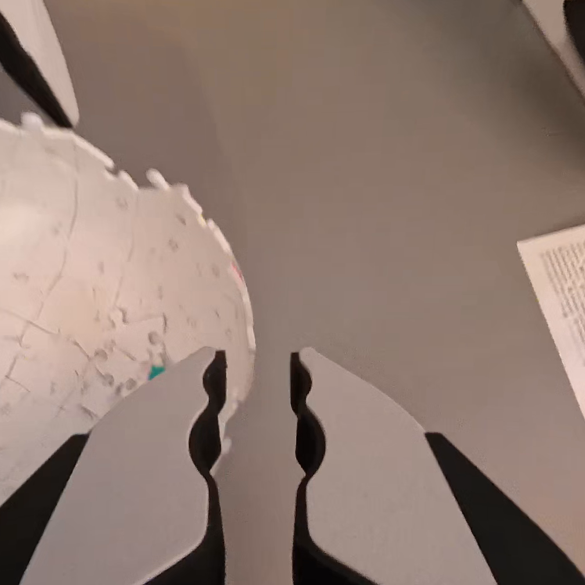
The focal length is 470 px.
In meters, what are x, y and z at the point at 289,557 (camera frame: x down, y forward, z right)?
(0.113, 0.179, -0.002)

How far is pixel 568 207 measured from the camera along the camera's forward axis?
264mm

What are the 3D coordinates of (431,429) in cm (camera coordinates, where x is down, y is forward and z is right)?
(6.5, 20.8, 6.3)

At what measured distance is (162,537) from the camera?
0.216 ft

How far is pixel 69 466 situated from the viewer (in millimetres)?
80

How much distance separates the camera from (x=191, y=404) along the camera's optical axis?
100mm

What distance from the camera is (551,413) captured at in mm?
218

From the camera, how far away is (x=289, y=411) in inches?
8.03

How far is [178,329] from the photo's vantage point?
0.176m

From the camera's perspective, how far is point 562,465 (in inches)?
8.19

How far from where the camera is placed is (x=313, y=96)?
275mm
